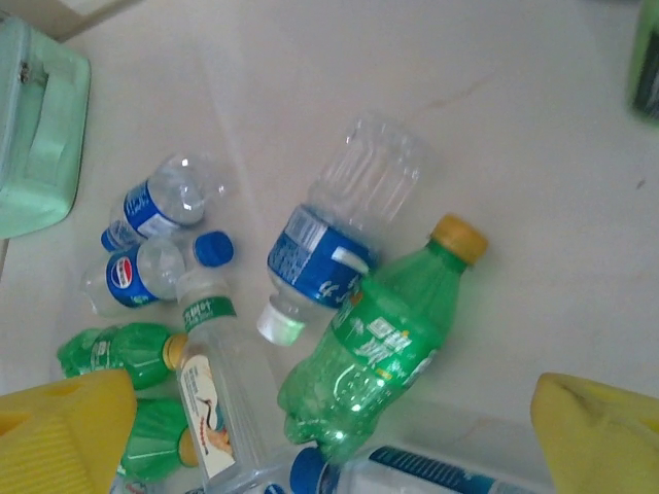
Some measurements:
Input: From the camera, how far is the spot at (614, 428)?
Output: 0.068 meters
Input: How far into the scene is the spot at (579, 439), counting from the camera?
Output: 0.078 meters
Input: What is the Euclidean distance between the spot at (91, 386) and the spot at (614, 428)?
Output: 0.098 meters
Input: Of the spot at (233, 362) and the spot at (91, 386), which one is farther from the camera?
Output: the spot at (233, 362)
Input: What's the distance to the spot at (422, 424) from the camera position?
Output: 0.250 meters
